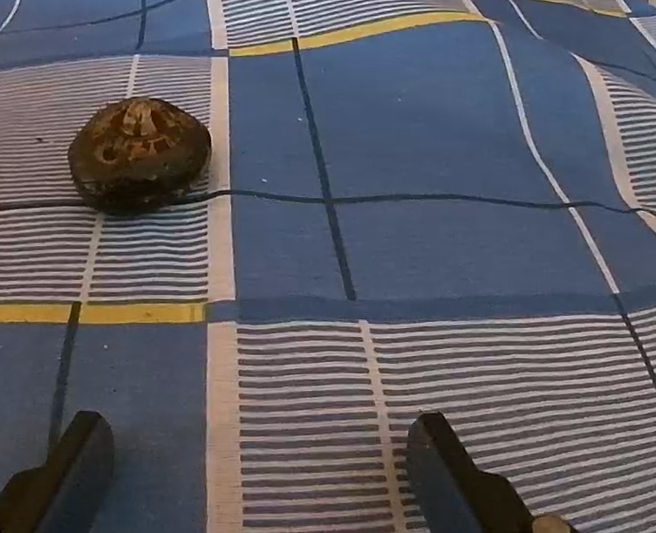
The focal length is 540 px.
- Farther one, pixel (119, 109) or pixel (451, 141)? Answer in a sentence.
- As for pixel (119, 109) and pixel (451, 141), the farther away is pixel (451, 141).
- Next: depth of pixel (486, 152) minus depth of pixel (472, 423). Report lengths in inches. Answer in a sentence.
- From the camera, pixel (486, 152) is more distant than pixel (472, 423) by 3.2 inches.
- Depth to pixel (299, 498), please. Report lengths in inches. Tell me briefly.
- The camera depth at pixel (299, 498) is 4.3 inches.
